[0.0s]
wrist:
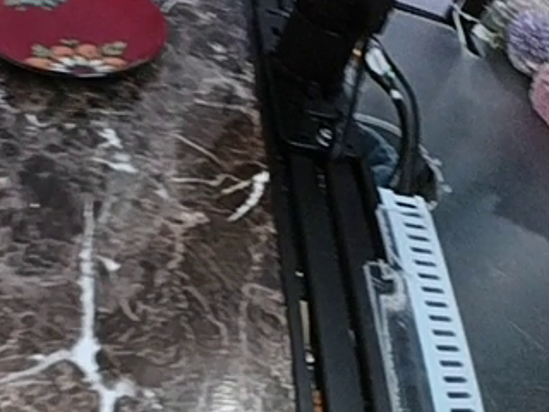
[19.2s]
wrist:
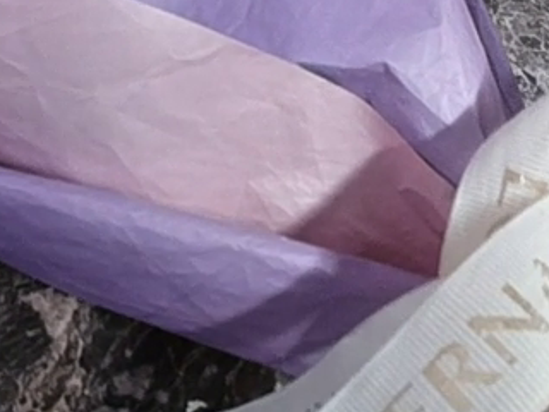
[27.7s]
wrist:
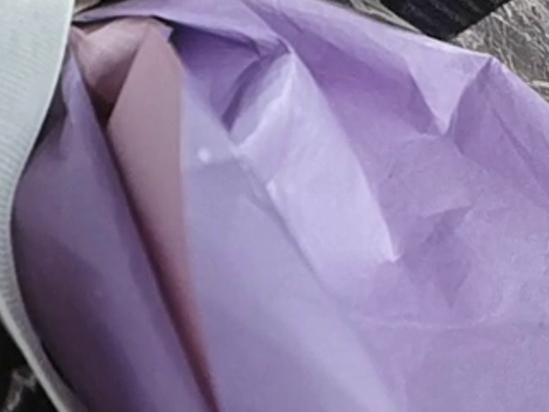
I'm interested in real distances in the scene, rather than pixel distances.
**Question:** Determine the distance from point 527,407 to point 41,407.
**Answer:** A straight line from point 527,407 to point 41,407 would be 0.08 meters long.

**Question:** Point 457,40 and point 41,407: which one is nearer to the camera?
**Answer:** Between point 41,407 and point 457,40, the nearer to the camera turns out to be point 41,407.

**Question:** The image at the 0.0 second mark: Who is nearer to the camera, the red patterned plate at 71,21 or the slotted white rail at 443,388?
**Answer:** Between the red patterned plate at 71,21 and the slotted white rail at 443,388, the lens is nearest to the slotted white rail.

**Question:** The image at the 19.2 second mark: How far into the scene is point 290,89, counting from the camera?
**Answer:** Seen from the camera, point 290,89 lies at a depth of 0.11 meters.

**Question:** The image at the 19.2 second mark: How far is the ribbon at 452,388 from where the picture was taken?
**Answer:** The distance between the camera and the ribbon at 452,388 comes out to 0.08 meters.

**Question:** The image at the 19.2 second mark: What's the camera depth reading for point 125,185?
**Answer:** From the lens, point 125,185 is about 0.11 meters away.

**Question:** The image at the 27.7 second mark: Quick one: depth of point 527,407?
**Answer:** The camera sees point 527,407 at a depth of 0.07 meters.

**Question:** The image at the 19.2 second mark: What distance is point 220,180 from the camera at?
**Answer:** Seen from the camera, point 220,180 lies at a depth of 0.12 meters.

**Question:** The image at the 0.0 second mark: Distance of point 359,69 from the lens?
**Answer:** Point 359,69 appears at a camera distance of 0.46 meters.

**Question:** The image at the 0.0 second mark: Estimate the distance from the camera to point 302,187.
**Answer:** The distance between the lens and point 302,187 is 0.41 meters.

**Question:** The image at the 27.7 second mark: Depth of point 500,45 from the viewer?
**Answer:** The depth of point 500,45 is 0.19 meters.

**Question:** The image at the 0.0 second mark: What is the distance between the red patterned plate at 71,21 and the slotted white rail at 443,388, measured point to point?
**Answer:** A straight line from the red patterned plate at 71,21 to the slotted white rail at 443,388 would be 0.39 meters long.

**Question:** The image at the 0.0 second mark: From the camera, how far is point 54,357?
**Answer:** Point 54,357 is at a depth of 0.27 meters.

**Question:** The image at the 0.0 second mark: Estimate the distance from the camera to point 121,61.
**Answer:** The z-distance from the camera to point 121,61 is 0.43 meters.

